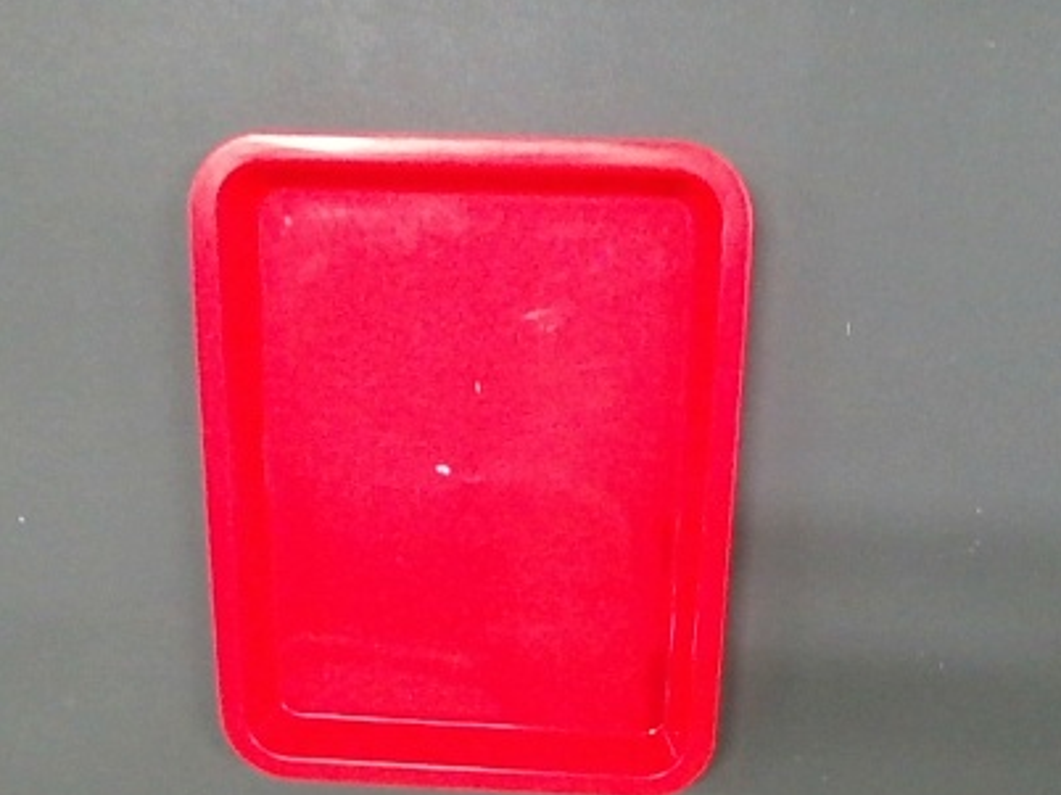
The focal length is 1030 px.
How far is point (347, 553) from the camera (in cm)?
54.8
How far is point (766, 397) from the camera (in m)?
0.515
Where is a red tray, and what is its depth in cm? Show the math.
Position in the image: (471, 344)
Edges: (458, 784), (472, 137)
Size in pixels = sqrt((472 - 458)**2 + (784 - 137)**2) = 647 px
True size ~ 33.0 cm
Distance = focal length * true size / size in pixels = 1030 * 33.0 / 647 = 52.5 cm
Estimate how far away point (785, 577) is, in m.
0.539
